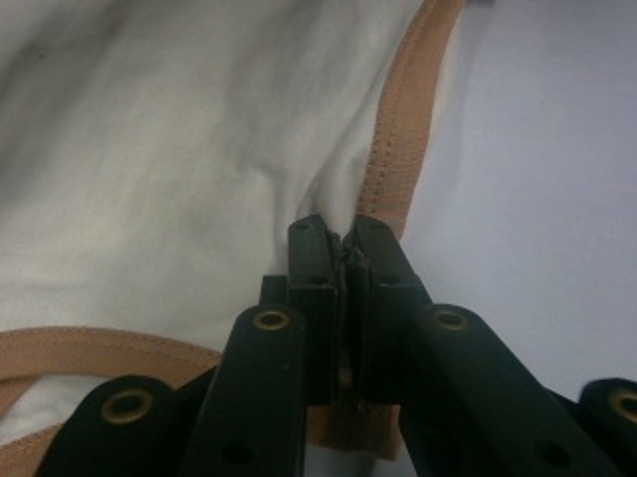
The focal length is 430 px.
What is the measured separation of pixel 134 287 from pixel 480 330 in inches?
2.81

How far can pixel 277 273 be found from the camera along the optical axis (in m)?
0.096

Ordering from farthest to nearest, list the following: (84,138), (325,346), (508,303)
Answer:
(84,138) → (508,303) → (325,346)

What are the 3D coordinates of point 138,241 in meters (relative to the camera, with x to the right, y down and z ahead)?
(-0.042, 0.001, 0.098)

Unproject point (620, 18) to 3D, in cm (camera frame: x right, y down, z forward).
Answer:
(9.5, -6.9, 14.0)

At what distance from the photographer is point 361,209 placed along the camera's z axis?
101mm

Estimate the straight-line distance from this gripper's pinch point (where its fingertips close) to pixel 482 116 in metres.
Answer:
0.064

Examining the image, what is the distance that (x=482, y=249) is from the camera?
0.112 meters

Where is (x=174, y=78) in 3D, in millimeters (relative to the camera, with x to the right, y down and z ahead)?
(-48, -53, 141)

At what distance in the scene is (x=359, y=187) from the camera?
102mm

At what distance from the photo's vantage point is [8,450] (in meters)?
0.083

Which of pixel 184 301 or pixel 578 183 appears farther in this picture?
pixel 578 183

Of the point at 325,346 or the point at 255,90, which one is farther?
the point at 255,90

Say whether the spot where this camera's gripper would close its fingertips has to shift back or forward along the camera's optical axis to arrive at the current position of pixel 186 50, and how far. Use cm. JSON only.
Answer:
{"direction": "forward", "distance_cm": 3.4}

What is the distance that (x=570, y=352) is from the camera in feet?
0.327

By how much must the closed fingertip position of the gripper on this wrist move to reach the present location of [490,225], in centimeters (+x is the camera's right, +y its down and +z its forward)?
(4.1, -1.1, 0.0)

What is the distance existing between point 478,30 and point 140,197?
0.118m

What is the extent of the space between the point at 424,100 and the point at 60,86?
0.123 meters

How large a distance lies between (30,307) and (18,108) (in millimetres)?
88

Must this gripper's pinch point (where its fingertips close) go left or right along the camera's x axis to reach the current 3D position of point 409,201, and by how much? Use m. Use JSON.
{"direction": "right", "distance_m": 0.018}

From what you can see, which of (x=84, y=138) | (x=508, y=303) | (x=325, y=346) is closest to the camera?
(x=325, y=346)

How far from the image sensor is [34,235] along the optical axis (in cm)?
10.0

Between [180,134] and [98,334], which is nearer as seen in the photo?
[98,334]

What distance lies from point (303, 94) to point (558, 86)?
7.7 cm

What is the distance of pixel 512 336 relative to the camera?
102 mm

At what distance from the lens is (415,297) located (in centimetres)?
7.7

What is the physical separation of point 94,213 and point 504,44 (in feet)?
0.432
